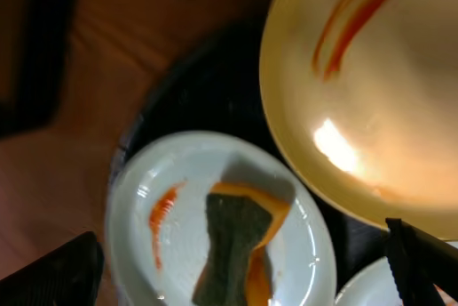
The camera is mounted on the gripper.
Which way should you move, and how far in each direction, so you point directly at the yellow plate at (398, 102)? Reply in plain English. Slide 91 mm right and 26 mm up.
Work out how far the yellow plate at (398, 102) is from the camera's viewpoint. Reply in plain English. That's 161 mm.
